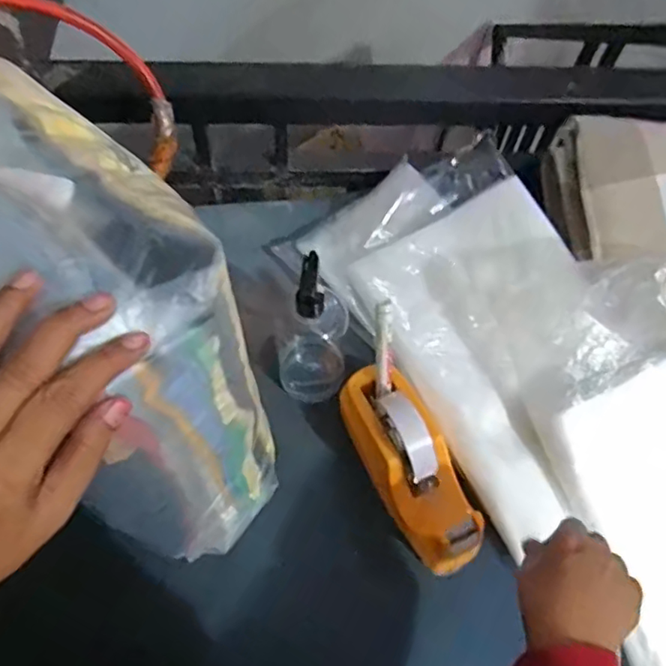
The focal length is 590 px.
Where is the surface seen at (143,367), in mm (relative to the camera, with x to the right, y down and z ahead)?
(-92, 17, 287)

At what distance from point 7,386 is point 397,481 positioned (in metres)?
0.38

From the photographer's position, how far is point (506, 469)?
1.923ft

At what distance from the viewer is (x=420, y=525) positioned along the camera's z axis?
0.56m

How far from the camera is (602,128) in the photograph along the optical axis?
668 mm

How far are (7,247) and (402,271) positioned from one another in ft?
1.54

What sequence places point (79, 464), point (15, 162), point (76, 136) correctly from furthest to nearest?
point (76, 136), point (15, 162), point (79, 464)

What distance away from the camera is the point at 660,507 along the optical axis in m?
0.56

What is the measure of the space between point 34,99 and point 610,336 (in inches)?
20.11

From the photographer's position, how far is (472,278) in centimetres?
68.0

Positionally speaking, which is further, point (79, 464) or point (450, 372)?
point (450, 372)

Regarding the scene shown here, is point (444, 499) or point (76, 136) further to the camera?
point (444, 499)

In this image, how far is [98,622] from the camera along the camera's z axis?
1.692 ft

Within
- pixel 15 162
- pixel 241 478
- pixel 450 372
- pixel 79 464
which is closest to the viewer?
pixel 79 464

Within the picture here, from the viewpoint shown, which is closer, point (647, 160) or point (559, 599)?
point (559, 599)

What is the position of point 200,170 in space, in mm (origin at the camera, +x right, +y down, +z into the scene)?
(-170, -209, 760)

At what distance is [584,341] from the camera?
1.827ft

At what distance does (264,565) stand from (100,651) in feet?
0.51

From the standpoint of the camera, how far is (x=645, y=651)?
0.55 m

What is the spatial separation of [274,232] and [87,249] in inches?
18.86

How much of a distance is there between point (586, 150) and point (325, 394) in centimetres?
39.6

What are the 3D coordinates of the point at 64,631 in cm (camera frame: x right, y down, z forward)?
(-22.7, 25.4, 50.1)

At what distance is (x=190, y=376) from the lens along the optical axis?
32.6 cm
